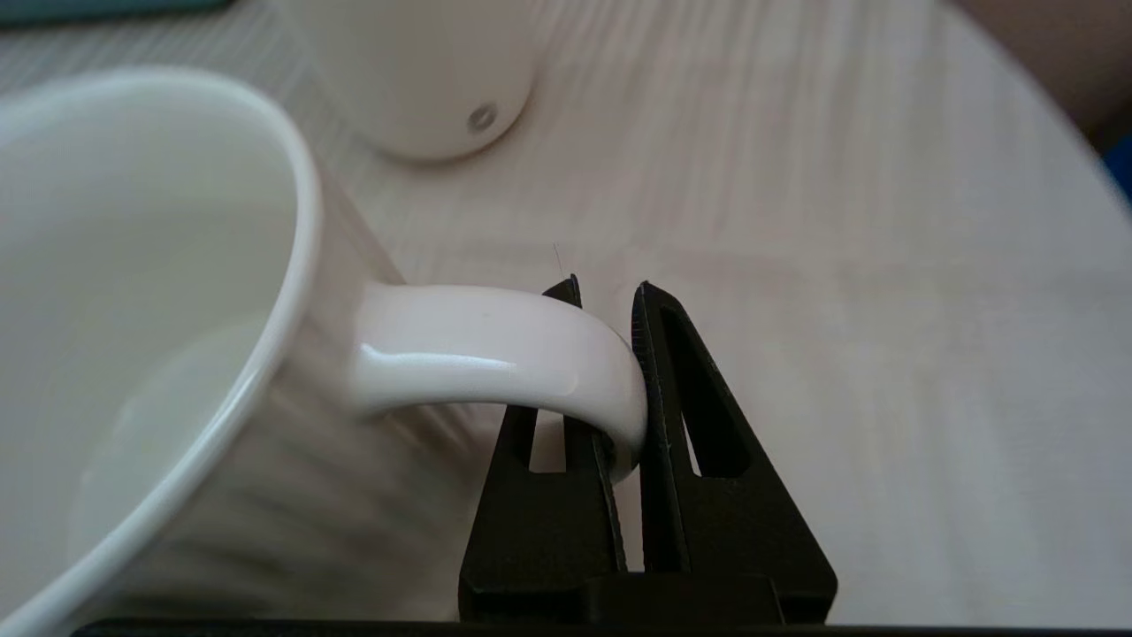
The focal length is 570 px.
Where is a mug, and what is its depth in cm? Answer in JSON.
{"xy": [422, 60], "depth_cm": 15.9}
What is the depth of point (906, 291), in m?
0.159
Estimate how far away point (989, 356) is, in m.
0.148
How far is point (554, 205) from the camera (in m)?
0.186
